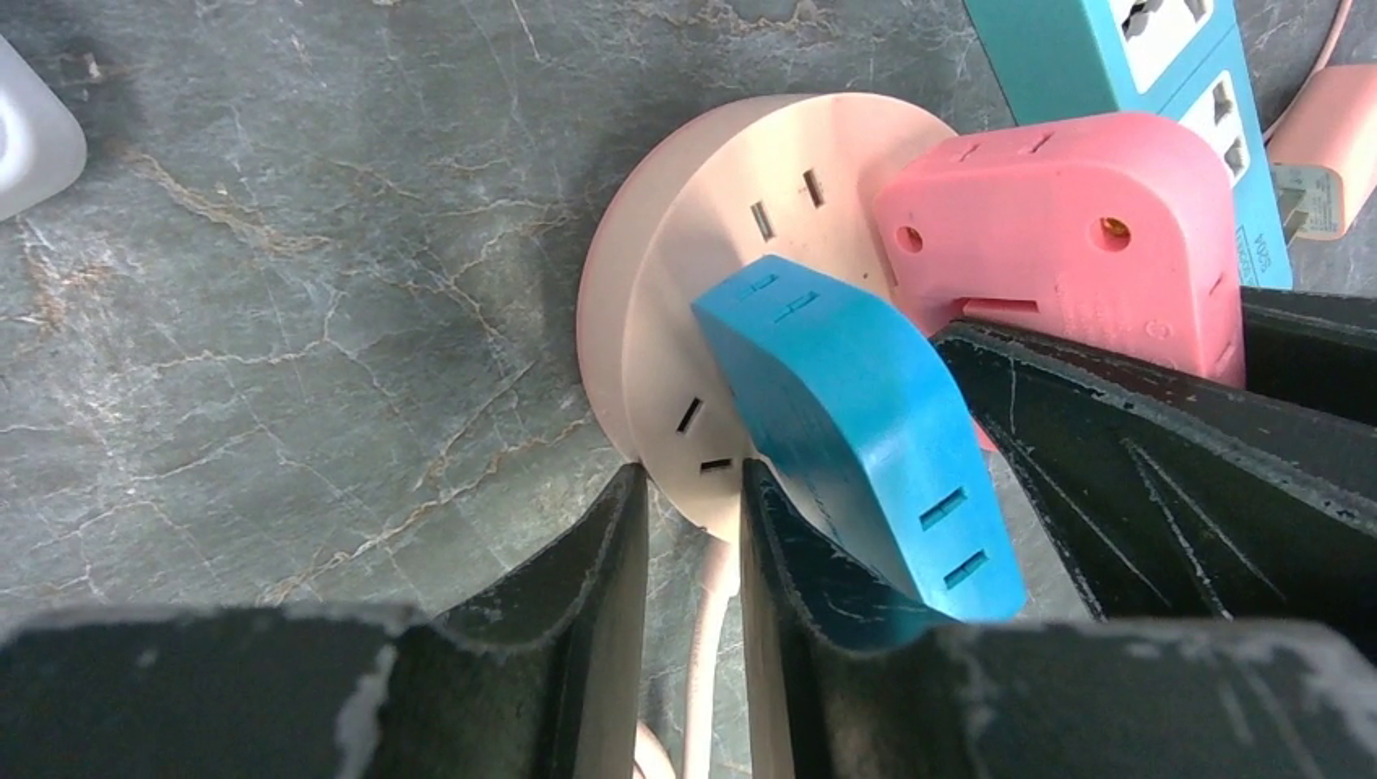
[request] How far should the jaws open to grab the pink plastic plug near x=1054, y=223? (Unit: inches)
[reply] It's about 1.4 in across.
[request] How far does the camera sit from the pink plastic plug near x=1054, y=223? (Unit: inches)
[reply] Maybe 4.2 in.
[request] Between the blue plastic plug near x=853, y=413 and the pink plastic plug near x=1054, y=223, how far is it? (Unit: inches)
[reply] Roughly 1.9 in in a straight line.
